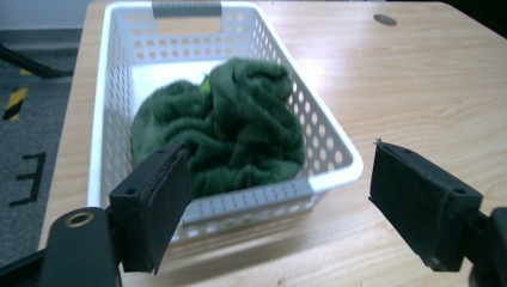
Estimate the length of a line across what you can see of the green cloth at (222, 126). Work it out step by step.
Physical size ≈ 14.3 cm
Endpoints: (131, 144), (291, 113)
Size in pixels = √((291 − 131)² + (144 − 113)²) = 163 px
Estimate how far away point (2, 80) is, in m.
1.098
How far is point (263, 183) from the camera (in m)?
0.206
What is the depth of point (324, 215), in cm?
23.4
